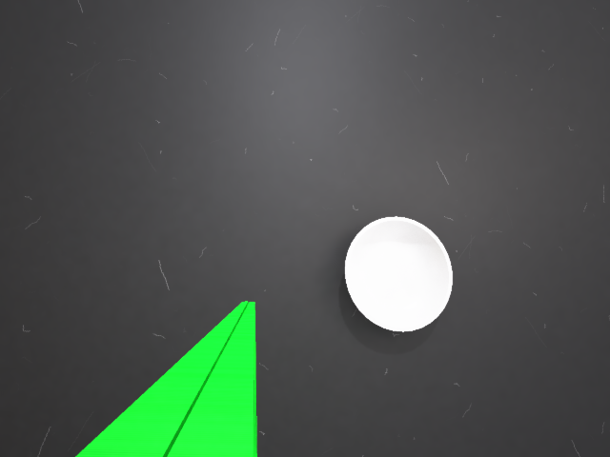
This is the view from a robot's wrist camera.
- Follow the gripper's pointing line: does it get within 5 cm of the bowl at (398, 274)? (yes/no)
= No
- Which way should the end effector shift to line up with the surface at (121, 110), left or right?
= left
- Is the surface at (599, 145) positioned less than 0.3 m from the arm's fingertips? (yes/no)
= No
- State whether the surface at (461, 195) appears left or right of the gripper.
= right
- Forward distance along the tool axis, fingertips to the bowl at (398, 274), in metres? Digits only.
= 0.072
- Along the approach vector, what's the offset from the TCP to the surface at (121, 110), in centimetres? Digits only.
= 10.8
